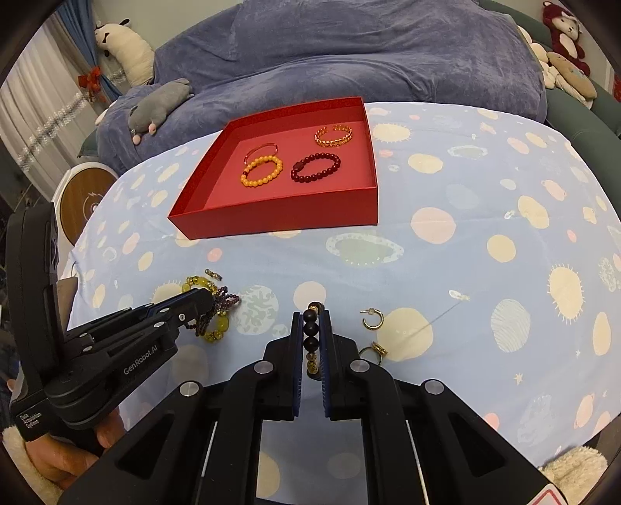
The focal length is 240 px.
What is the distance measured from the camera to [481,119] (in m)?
0.310

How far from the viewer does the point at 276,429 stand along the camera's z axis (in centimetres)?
15.7

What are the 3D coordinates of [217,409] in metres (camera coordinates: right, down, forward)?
(-0.029, 0.046, 0.060)

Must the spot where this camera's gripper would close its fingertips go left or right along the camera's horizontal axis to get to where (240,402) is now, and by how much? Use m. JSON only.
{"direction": "left", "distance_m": 0.021}

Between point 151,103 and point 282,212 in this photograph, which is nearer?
point 282,212

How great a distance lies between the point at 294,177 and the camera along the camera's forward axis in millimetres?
297

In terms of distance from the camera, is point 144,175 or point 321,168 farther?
point 144,175

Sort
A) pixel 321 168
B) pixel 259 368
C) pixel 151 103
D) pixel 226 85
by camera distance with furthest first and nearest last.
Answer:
1. pixel 226 85
2. pixel 151 103
3. pixel 321 168
4. pixel 259 368

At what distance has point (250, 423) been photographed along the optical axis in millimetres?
50

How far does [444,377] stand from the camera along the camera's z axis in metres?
0.148

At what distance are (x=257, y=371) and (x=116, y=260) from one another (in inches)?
16.31

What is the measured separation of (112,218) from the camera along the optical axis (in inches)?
16.53

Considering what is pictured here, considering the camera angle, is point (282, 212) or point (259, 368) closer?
point (259, 368)

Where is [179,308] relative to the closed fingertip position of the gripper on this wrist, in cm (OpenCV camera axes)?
(-9.4, -0.4, 1.9)

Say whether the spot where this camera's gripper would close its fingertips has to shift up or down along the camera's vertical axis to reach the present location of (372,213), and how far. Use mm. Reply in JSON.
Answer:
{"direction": "up", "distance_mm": 82}

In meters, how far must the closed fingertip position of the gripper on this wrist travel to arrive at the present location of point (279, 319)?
0.086

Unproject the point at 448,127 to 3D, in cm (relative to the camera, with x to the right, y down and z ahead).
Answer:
(22.6, -22.2, 30.7)

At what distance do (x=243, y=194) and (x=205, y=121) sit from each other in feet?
2.558

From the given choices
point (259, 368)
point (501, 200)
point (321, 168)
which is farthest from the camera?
point (321, 168)

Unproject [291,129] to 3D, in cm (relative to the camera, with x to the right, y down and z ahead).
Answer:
(-3.6, -23.6, 38.2)

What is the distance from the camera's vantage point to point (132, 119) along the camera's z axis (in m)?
0.806

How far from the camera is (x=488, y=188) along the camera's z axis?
22.9 cm

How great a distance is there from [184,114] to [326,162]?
3.163 feet

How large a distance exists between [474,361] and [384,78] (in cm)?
89.4

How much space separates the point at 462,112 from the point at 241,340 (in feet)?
1.712

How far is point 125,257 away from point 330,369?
0.407m

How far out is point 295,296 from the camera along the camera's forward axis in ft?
0.712
